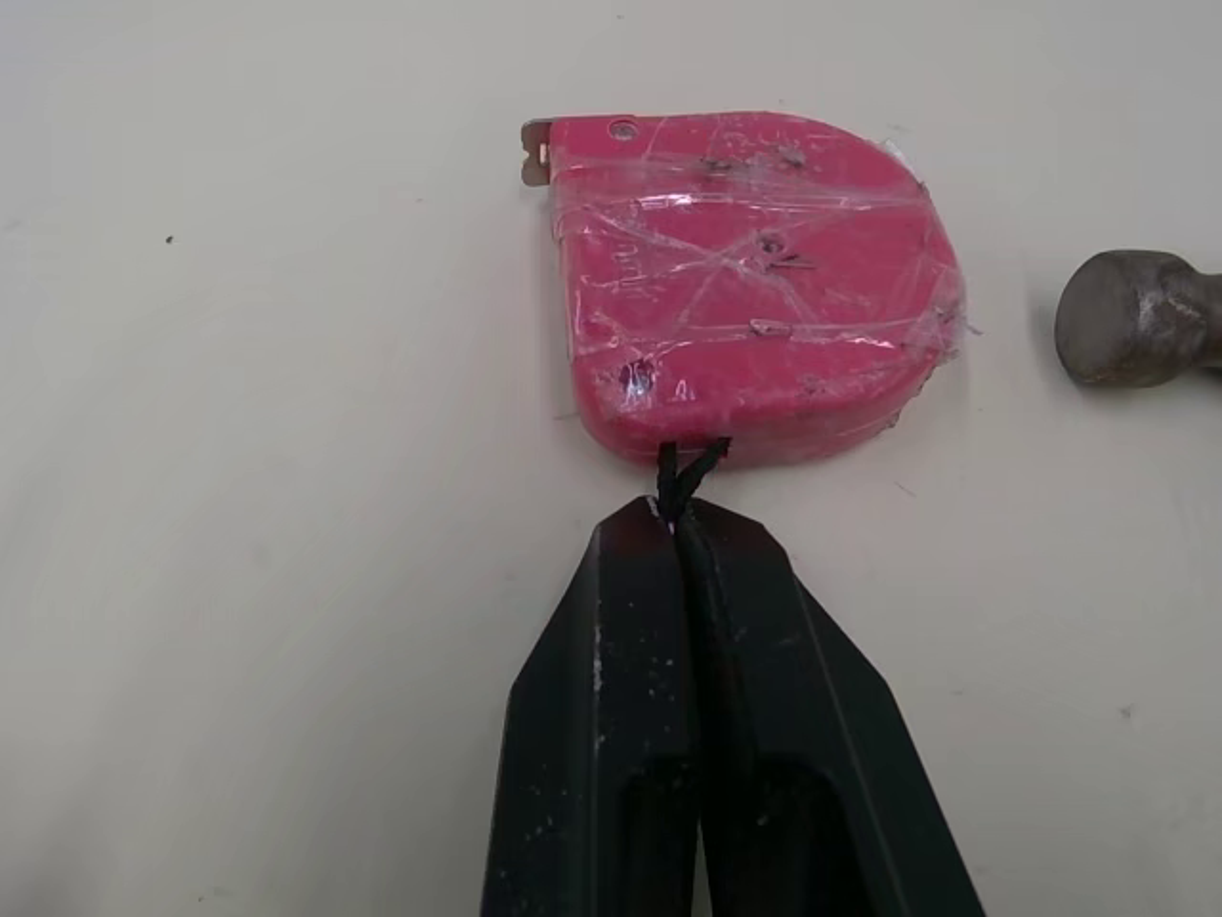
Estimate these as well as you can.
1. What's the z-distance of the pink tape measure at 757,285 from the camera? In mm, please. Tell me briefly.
Estimated at 105 mm.
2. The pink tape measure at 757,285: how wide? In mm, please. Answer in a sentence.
I'd estimate 58 mm.
